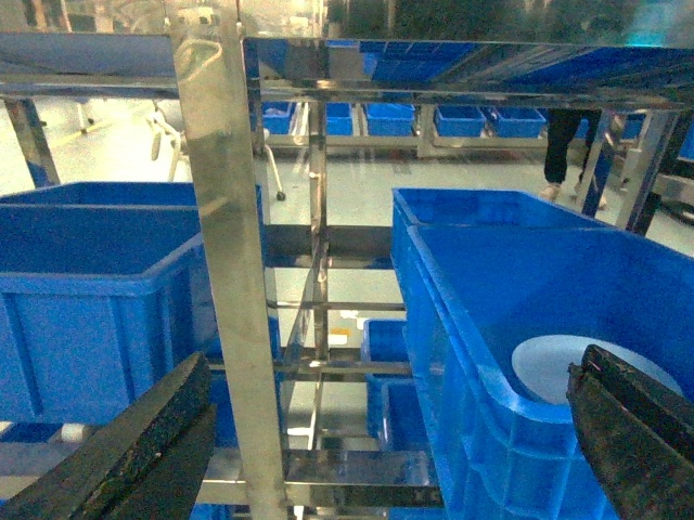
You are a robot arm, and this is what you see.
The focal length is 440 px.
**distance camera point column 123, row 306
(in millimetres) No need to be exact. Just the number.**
416

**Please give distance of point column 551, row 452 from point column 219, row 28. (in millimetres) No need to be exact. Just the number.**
294

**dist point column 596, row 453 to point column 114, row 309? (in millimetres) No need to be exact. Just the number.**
425

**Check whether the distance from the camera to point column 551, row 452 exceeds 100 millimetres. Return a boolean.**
true

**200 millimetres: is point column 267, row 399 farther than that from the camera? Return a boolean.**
true

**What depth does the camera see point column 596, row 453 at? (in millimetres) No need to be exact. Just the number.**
92

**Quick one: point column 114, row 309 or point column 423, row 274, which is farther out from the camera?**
point column 423, row 274

